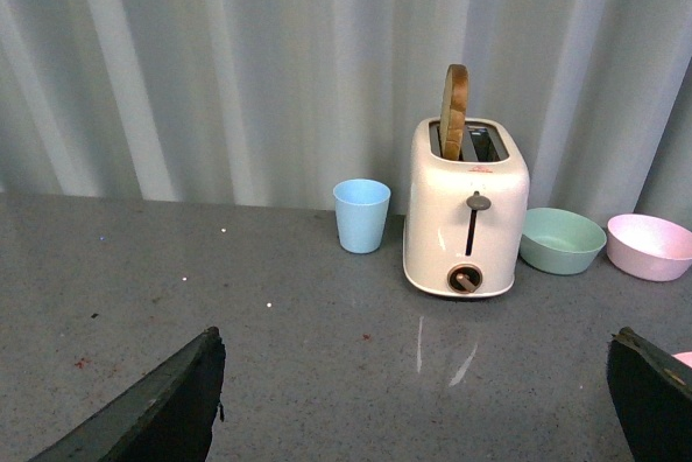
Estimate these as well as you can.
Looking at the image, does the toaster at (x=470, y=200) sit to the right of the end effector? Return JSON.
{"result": true}

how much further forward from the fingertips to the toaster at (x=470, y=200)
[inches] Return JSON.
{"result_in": 13.6}

